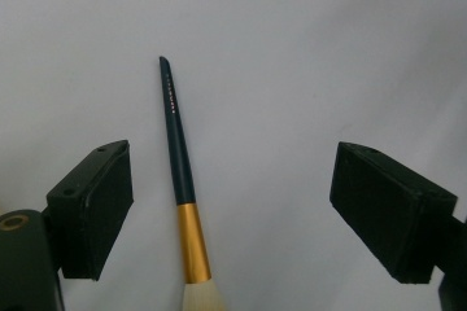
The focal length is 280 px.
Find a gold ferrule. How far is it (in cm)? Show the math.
Location: (192, 244)
Edge pixels: (186, 203), (199, 281)
Span in the image = sqrt((199 - 186)^2 + (281 - 203)^2) = 79 px
Actual span: about 4.6 cm
Distance = focal length * actual span / span in the image = 280 * 4.6 / 79 = 16.3 cm
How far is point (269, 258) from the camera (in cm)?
18.4
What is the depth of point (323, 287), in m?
0.185
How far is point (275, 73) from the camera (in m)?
0.218
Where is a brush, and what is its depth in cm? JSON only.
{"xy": [203, 297], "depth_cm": 15.7}
